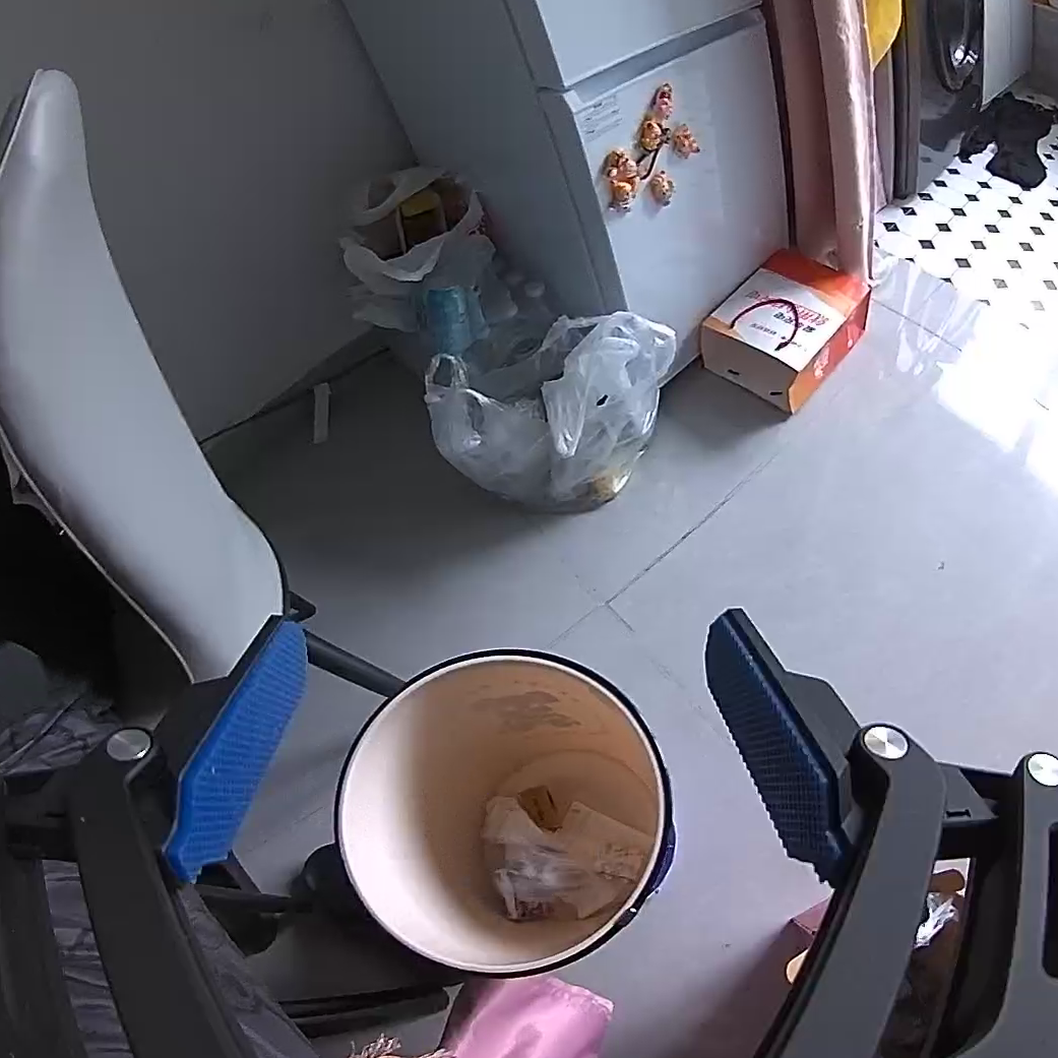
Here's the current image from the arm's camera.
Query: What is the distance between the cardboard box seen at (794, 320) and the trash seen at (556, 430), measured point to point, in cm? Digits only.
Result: 46.0
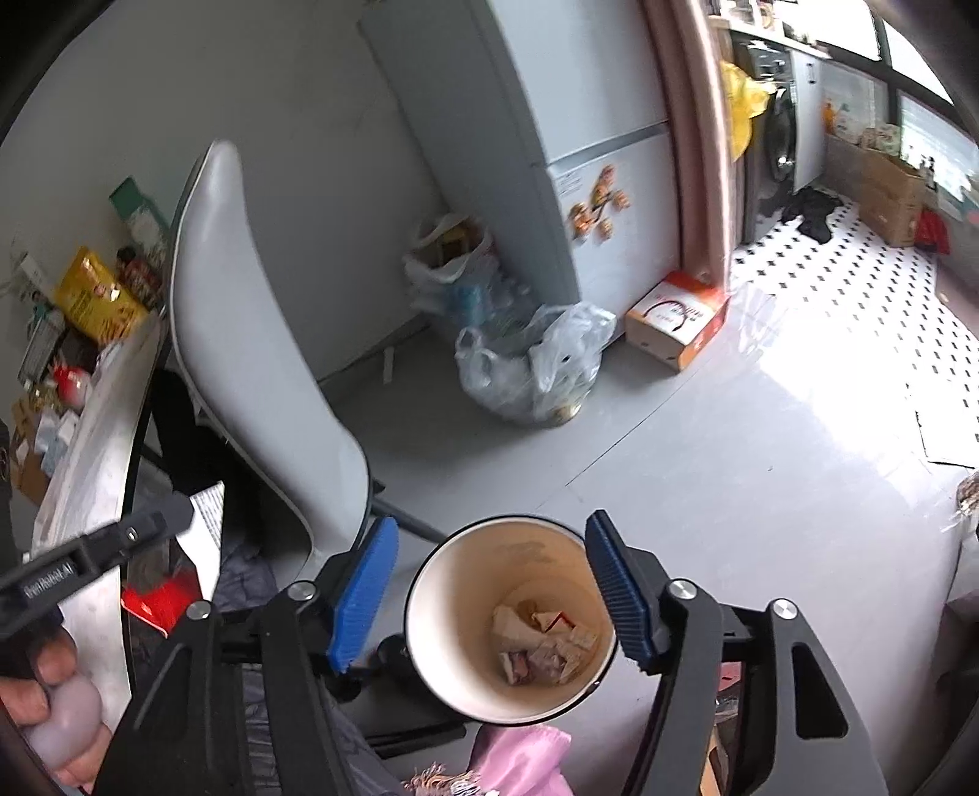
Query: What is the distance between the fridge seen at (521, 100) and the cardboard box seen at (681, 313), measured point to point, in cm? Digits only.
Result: 67.4
